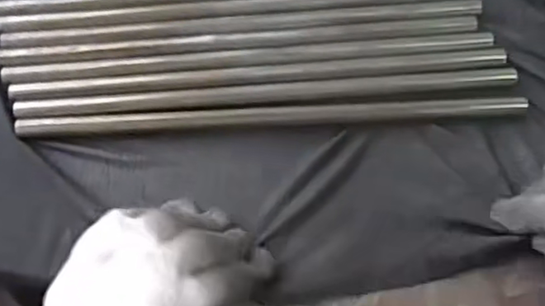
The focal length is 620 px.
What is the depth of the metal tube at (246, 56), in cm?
44.7
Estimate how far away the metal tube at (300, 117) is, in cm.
43.6
